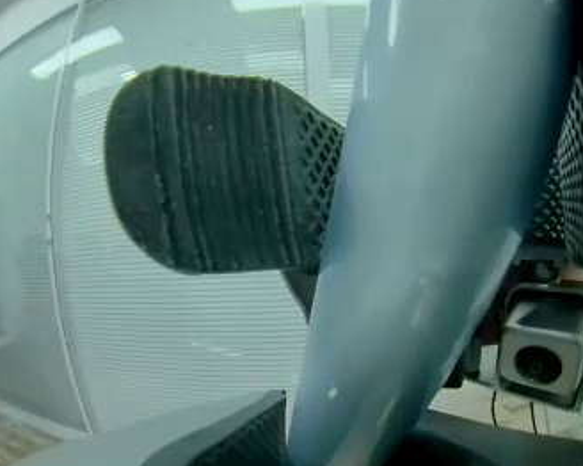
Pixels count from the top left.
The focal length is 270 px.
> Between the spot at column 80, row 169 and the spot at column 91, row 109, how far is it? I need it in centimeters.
29.9 cm or so.
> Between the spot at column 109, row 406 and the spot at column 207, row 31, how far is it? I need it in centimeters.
184.9 cm or so.
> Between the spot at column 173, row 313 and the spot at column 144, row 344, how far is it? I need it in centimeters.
21.7 cm or so.
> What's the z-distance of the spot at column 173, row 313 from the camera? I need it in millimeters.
1038 mm or so.
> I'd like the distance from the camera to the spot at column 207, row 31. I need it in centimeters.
Somewhere near 106.0 cm.
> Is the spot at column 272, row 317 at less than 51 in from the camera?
Yes
